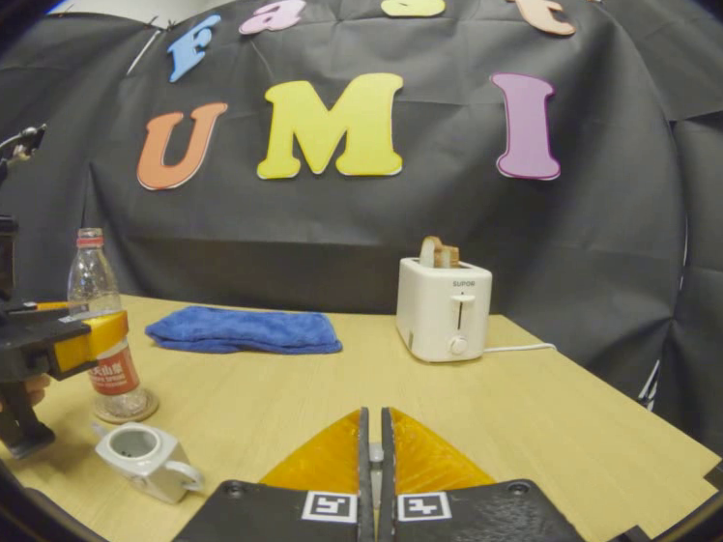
[request] How far is pixel <482, 71> from where the picture was taken? No need to be exact. Tell me briefly.
[reply] Around 563 millimeters.
[request] Tell me if pixel <578, 96> is farther away than pixel <202, 117>. Return a boolean.
[reply] false
[request] In this photo, does pixel <554, 208> lie less than 400 millimeters from the point the shot was taken from? Return a boolean.
[reply] false
[request] How far off is pixel <548, 252> from whoever took this picture? No need to be exact. Tell me briefly.
[reply] Estimated at 583 millimeters.
[request] What's the range from the camera to pixel <210, 112>? No need to be exact. Answer in a sentence.
[reply] Pixel <210, 112> sits about 714 millimeters away.
[request] How far is pixel <520, 323> from where the picture was taken? No need to be exact. Tell me briefly.
[reply] Looks like 641 millimeters.
[request] How far apart, point to point, are pixel <482, 71> and pixel <554, 208>? No need to be exact. Answer in a sentence.
[reply] It comes to 414 millimeters.
[request] distance pixel <548, 252> and pixel <202, 117>
No need to be exact. Tell me briefly.
[reply] Somewhere around 995 millimeters.
